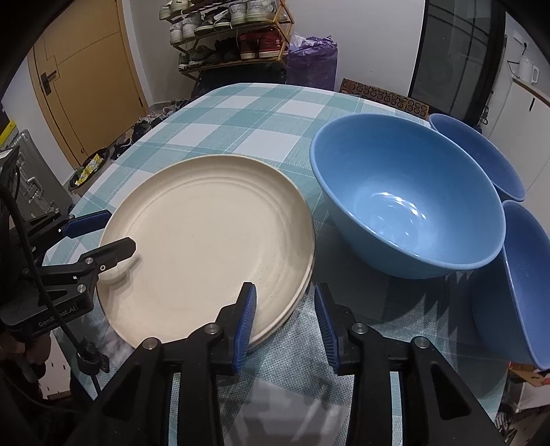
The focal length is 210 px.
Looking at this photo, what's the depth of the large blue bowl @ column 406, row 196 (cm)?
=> 19.5 cm
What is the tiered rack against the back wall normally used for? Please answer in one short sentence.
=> It is normally used for storing shoes.
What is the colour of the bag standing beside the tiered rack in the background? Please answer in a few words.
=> Dark purple
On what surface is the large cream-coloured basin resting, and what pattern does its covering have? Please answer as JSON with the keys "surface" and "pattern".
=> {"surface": "table", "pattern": "checked"}
